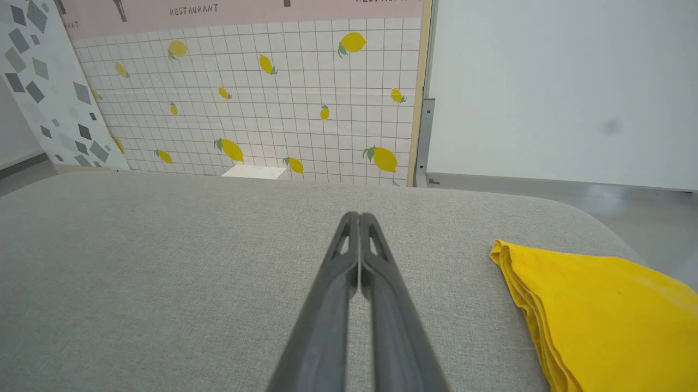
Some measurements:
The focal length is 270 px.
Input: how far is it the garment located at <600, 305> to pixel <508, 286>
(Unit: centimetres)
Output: 6.8 centimetres
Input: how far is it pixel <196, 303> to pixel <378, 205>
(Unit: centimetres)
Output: 25.0 centimetres
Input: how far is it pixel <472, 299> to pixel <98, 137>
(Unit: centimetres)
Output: 156.0 centimetres
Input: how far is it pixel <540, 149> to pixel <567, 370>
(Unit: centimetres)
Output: 97.9 centimetres
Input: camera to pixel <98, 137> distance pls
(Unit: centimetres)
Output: 115.3 centimetres
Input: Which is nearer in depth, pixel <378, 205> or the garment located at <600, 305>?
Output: the garment located at <600, 305>
